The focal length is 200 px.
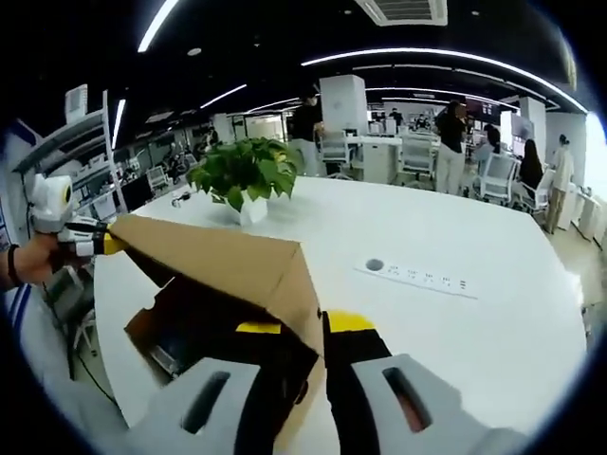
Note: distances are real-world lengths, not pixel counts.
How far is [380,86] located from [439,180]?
4.171 meters

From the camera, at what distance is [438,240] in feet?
1.495

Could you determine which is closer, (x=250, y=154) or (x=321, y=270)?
(x=321, y=270)

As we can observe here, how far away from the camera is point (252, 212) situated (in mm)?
657

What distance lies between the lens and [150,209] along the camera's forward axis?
105.2cm

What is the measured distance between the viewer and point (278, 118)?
5.531 metres

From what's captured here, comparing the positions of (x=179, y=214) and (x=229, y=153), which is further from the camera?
(x=179, y=214)

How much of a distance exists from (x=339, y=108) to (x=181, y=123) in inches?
183.34

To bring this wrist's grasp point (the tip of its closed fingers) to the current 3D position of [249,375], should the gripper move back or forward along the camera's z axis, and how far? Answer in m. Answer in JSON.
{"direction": "back", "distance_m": 0.078}

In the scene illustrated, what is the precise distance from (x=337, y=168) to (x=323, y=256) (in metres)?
3.116

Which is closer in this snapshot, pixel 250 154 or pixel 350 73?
pixel 250 154

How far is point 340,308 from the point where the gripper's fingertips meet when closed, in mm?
230

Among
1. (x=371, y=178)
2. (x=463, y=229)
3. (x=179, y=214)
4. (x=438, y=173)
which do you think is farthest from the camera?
(x=371, y=178)

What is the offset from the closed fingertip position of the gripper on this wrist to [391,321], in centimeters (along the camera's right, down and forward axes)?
(13.4, 10.9, 15.7)

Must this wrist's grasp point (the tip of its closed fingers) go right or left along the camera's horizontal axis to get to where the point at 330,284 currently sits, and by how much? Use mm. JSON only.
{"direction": "right", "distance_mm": 41}

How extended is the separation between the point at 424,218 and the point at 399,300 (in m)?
0.359

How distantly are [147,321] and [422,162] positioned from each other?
10.131ft

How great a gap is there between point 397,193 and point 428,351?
0.664 metres

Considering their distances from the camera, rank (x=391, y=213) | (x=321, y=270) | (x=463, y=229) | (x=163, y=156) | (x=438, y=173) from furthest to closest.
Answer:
(x=163, y=156) > (x=438, y=173) > (x=391, y=213) > (x=463, y=229) > (x=321, y=270)

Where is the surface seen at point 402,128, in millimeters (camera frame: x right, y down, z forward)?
(2439, -2378, 4138)

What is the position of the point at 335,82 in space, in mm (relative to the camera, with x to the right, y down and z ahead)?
(807, -3701, 4256)

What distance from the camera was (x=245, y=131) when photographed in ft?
18.272

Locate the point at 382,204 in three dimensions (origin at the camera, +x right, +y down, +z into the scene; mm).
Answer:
(285, -72, 689)

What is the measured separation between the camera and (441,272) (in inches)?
13.97

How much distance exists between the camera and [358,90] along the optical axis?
13.838 feet

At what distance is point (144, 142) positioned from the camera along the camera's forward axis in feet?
13.293

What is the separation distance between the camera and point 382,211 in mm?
640
